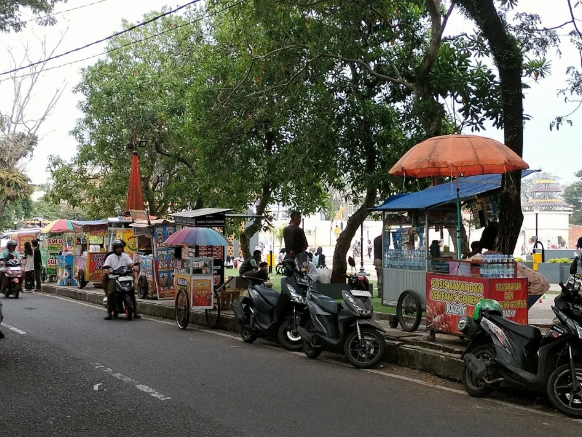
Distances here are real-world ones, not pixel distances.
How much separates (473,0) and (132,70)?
21144mm

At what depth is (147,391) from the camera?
7.13 meters

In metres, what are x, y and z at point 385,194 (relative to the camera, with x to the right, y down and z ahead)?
(2.35, -0.60, 17.40)

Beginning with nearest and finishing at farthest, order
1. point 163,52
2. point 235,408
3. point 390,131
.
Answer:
point 235,408
point 390,131
point 163,52

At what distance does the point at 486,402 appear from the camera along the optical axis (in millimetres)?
6819

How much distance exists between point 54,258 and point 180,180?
18.4 ft

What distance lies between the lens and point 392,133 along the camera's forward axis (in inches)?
663

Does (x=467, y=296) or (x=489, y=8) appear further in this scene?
(x=489, y=8)

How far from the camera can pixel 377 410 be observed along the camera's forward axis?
6358mm

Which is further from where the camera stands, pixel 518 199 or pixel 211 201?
pixel 211 201

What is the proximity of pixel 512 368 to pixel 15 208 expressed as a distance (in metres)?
54.3

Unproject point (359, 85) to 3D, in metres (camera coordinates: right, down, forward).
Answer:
(1.73, -3.32, 17.47)

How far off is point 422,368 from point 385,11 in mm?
7909

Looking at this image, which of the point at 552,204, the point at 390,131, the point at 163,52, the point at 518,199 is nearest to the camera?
the point at 518,199

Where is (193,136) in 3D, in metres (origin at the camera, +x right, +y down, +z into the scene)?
(-2.82, -2.35, 20.32)

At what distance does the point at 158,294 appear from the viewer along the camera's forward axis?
1737cm

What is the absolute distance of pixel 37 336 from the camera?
11.4 m

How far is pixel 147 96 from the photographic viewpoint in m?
28.4

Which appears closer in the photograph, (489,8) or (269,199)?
(489,8)

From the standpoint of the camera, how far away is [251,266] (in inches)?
598

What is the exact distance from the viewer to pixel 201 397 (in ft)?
22.5

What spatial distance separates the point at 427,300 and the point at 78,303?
39.5 ft

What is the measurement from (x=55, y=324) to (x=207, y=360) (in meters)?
5.30
